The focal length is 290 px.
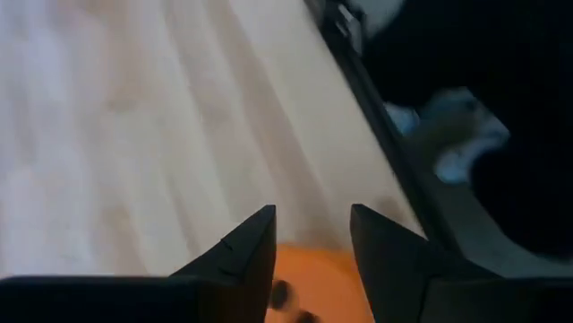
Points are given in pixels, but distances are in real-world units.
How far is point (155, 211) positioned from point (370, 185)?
196 millimetres

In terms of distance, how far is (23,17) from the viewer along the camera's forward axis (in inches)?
14.21

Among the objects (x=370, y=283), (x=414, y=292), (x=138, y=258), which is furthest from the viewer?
(x=138, y=258)

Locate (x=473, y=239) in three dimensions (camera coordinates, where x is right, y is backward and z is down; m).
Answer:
(0.142, -0.222, 0.058)

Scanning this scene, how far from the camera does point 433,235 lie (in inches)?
8.97

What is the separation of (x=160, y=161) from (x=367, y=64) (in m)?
0.218

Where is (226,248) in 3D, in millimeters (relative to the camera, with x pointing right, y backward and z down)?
(-15, -69, 20)

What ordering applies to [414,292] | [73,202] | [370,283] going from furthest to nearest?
[73,202]
[370,283]
[414,292]

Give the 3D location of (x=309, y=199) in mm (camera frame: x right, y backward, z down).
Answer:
(17, -250, 30)

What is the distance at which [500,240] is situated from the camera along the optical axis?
0.219m

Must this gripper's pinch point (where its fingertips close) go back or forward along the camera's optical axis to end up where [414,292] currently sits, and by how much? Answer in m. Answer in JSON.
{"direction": "back", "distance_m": 0.045}

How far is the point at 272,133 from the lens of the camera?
0.270 m

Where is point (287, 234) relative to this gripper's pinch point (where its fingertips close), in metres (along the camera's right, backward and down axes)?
(-0.011, -0.136, 0.040)

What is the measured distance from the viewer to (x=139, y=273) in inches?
10.12

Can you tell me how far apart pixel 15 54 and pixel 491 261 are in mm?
542

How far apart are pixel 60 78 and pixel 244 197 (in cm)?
26.5

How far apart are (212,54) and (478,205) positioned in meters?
0.284

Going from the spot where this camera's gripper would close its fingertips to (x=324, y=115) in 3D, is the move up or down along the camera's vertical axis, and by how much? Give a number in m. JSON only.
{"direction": "up", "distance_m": 0.064}

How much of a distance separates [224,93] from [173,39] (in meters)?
0.095

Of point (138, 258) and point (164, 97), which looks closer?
point (138, 258)

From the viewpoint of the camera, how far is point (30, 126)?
31.7 cm

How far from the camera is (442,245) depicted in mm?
225

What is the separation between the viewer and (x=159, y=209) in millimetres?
269

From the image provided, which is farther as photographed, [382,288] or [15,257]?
[15,257]

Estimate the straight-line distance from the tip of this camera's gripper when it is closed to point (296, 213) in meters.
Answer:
0.141

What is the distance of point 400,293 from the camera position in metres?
0.071

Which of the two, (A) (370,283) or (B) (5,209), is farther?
(B) (5,209)
